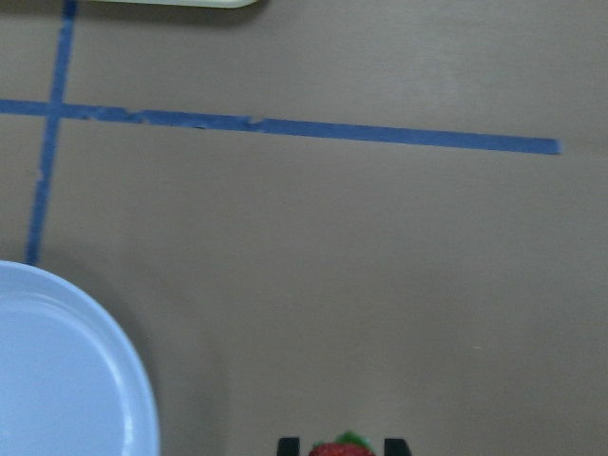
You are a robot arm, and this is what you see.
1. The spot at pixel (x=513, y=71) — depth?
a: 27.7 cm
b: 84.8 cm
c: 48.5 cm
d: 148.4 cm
a
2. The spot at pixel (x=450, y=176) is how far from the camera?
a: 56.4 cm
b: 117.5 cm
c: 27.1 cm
c
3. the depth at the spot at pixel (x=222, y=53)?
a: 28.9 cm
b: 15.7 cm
a
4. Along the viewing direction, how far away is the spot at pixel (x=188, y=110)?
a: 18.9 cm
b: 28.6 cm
b
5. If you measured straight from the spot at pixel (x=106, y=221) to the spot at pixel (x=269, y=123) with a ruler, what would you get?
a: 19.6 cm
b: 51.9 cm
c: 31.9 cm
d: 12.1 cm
d
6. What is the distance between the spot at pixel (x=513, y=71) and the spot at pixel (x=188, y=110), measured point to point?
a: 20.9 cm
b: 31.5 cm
a
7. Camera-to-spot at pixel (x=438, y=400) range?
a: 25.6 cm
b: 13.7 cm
a
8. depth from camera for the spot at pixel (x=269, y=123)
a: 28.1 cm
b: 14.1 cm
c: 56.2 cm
a
